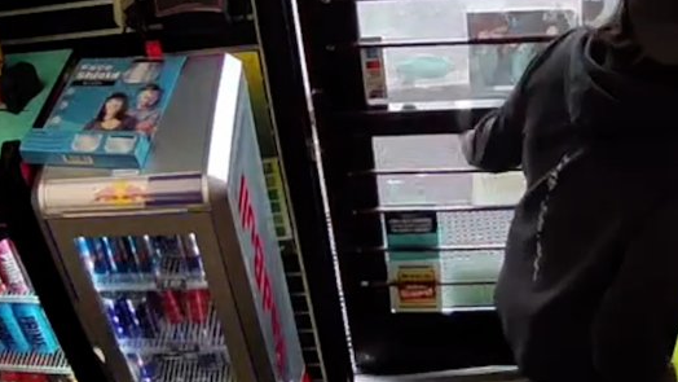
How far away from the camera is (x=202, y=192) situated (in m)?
2.05

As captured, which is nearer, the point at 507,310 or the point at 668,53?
the point at 668,53

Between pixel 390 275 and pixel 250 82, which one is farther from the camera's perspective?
pixel 390 275

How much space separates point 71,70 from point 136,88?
209mm

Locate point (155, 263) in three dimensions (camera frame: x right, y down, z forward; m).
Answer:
(-0.40, 0.16, 2.34)

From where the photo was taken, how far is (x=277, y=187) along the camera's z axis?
2677mm

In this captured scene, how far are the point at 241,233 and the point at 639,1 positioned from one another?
2.98 feet

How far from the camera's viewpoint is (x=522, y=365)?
7.55ft

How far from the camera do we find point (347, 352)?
3174 millimetres

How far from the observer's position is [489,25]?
8.21 ft

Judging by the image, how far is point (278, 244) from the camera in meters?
2.81

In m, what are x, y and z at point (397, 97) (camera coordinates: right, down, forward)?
(0.15, -0.23, 2.65)

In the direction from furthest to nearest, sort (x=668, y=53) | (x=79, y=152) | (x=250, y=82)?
(x=250, y=82) > (x=79, y=152) > (x=668, y=53)

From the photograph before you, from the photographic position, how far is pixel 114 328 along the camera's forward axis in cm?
239

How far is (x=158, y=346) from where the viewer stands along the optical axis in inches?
96.2

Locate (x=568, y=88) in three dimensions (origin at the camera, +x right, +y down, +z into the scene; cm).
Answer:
(41, -18, 188)

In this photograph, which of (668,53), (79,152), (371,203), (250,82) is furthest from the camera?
(371,203)

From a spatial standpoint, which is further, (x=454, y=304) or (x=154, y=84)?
(x=454, y=304)

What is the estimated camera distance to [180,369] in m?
2.59

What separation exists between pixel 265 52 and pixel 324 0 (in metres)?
0.18

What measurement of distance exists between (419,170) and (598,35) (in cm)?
100

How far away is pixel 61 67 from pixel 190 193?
54cm

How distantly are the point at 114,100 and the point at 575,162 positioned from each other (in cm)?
95
